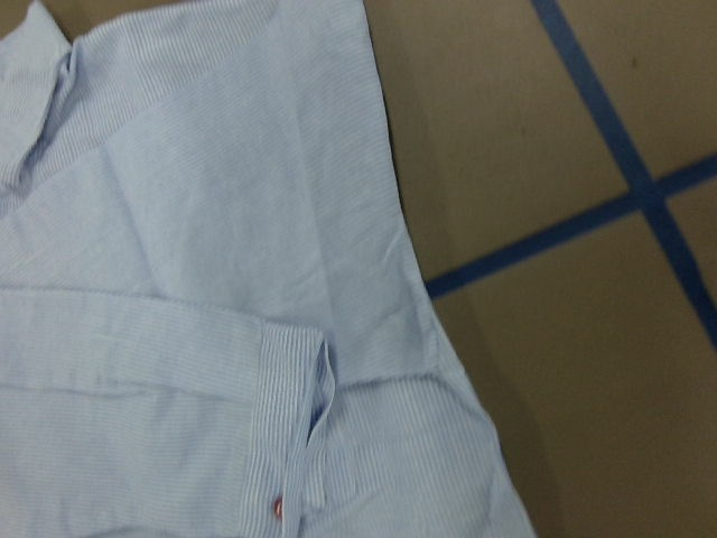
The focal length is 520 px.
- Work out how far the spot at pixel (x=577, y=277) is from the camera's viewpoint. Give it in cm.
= 23.8
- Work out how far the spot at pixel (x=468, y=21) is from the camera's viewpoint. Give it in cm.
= 25.5
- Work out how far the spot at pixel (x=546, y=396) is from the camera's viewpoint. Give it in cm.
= 24.1
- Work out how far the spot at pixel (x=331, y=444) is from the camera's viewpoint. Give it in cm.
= 26.8
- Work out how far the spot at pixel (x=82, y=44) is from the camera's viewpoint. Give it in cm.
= 31.9
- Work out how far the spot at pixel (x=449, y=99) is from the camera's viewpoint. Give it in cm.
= 25.7
